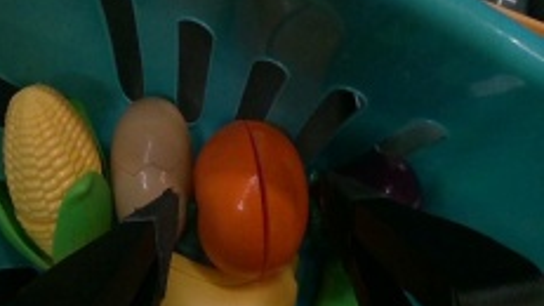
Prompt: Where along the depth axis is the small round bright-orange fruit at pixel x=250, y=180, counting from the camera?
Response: ~6.2 inches.

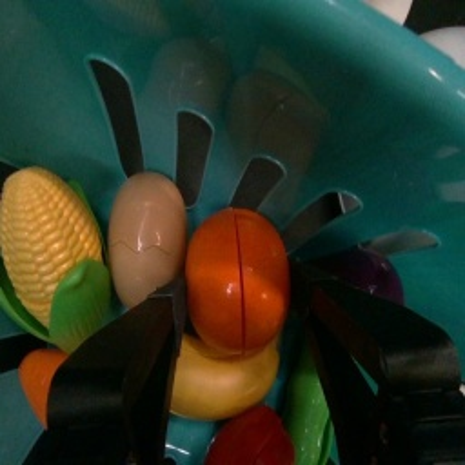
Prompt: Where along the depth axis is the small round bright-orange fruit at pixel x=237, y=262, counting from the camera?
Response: ~5.0 inches.

